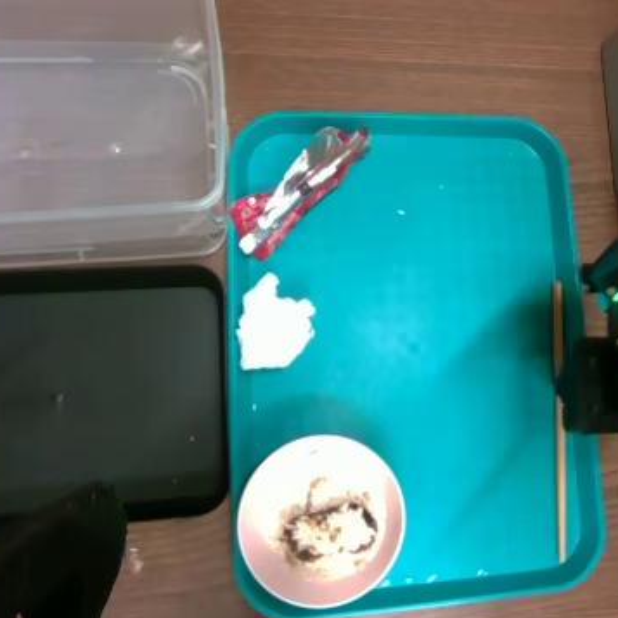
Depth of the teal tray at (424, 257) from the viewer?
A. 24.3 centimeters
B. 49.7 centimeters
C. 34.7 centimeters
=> B
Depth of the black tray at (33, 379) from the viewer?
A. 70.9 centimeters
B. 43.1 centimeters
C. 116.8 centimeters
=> B
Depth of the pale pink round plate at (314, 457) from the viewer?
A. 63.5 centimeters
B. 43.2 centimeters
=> B
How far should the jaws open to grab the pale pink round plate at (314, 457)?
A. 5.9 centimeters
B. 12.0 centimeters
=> B
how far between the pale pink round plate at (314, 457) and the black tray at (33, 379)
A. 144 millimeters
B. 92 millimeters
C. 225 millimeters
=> C
